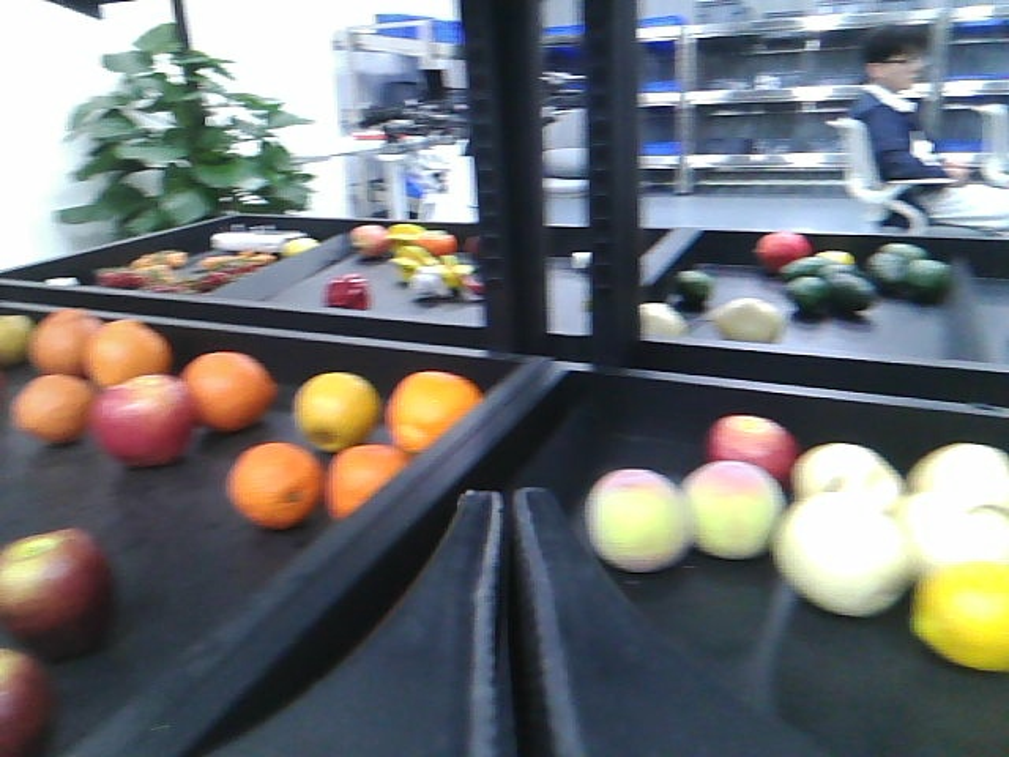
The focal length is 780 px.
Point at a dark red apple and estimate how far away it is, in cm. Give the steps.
Location: (142, 417)
Opposite edges: (137, 378), (149, 465)
Size in the image = sqrt((149 - 137)^2 + (465 - 378)^2) = 88 px
Actual size: about 9.1 cm
Distance from the camera = focal length * actual size / size in the image = 780 * 9.1 / 88 = 80.7 cm
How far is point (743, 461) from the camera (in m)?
0.673
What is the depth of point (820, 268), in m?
1.294
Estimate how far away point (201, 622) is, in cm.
57.2
